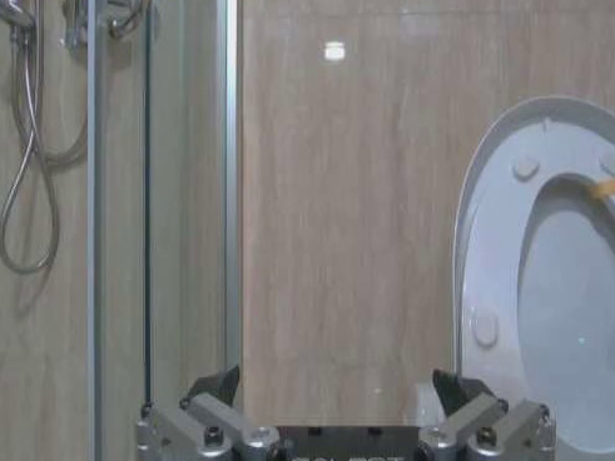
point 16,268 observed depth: 974 mm
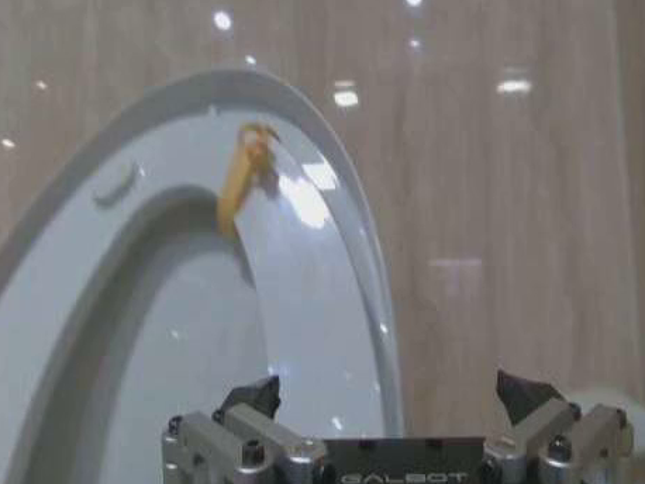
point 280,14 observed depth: 702 mm
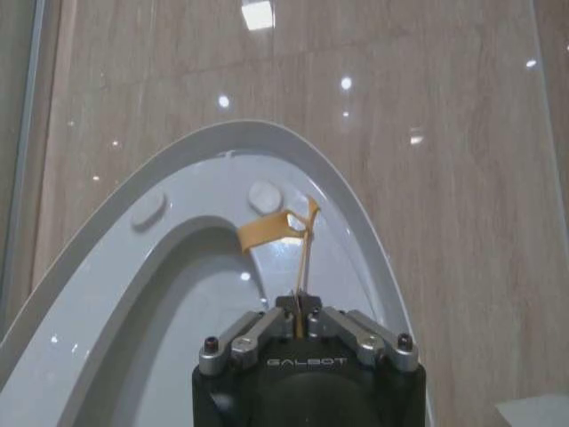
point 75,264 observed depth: 291 mm
